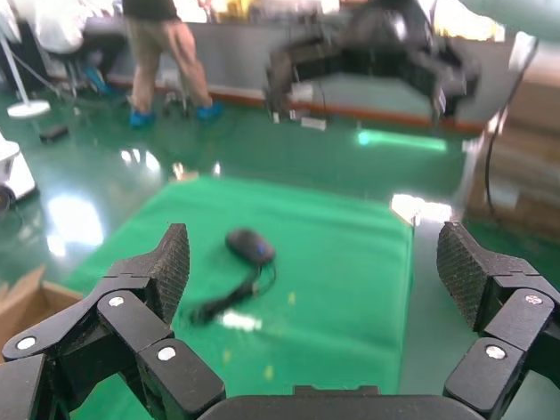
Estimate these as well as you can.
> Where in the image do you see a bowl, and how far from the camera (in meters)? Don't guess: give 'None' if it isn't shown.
None
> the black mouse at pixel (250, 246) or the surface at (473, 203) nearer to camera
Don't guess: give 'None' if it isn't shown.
The black mouse at pixel (250, 246)
